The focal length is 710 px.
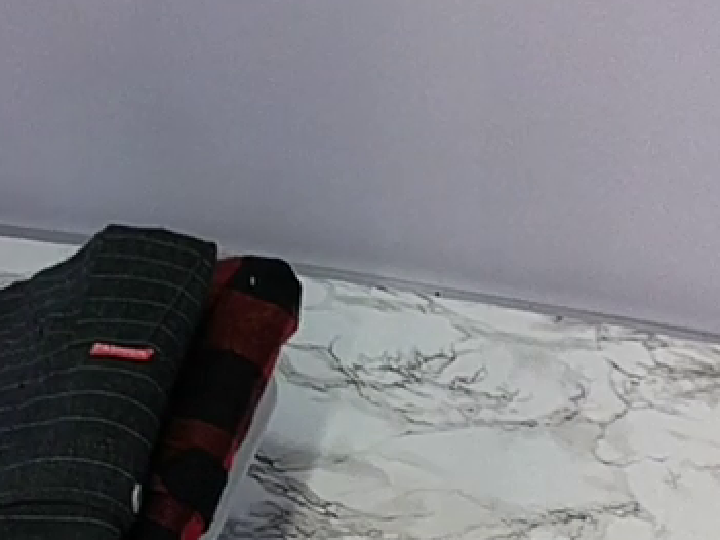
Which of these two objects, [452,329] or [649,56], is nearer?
[649,56]

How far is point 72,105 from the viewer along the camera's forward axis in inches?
22.39

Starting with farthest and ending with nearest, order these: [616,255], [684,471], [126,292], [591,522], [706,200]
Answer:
1. [616,255]
2. [706,200]
3. [684,471]
4. [591,522]
5. [126,292]

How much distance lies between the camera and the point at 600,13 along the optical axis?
44.6 centimetres

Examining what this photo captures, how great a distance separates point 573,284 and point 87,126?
1.443 feet

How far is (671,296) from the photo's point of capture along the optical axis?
1.876 ft

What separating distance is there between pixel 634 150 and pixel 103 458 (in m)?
0.430

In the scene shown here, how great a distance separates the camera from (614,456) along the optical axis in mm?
462

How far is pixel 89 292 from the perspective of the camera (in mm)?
285

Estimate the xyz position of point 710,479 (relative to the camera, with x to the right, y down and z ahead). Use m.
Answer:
(0.254, 0.140, 0.447)

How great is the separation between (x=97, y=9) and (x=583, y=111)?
378mm

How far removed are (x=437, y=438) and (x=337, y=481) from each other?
7.7cm

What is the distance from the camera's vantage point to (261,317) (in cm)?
32.3

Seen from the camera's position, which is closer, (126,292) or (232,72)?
(126,292)

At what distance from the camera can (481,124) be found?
0.515 metres

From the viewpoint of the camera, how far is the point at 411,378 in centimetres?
51.3

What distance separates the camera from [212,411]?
28.1 centimetres

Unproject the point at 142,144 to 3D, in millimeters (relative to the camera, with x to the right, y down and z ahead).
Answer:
(-184, -110, 581)

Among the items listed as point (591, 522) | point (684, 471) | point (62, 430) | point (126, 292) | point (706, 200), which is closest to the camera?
point (62, 430)

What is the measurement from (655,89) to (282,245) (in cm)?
33.8

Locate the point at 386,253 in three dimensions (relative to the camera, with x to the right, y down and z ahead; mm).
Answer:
(23, -14, 607)

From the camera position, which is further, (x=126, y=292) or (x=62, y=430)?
(x=126, y=292)

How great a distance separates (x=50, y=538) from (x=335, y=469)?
0.819 ft
